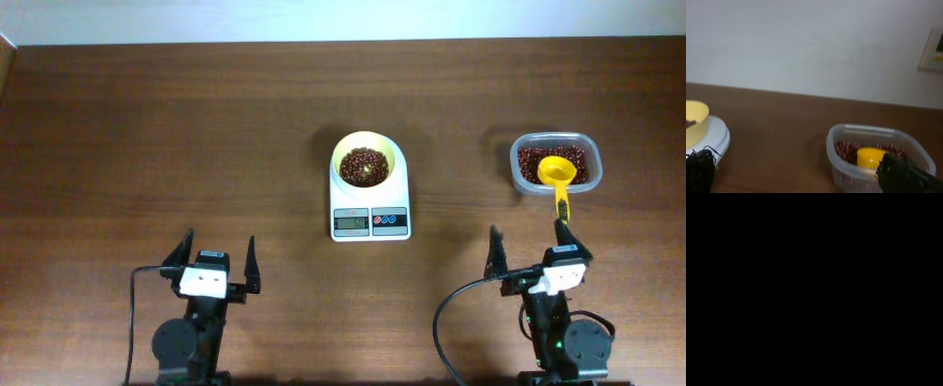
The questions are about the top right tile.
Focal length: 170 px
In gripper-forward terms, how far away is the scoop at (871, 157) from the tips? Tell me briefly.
The scoop at (871, 157): 14.5 cm.
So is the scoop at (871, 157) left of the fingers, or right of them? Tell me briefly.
Should be right.
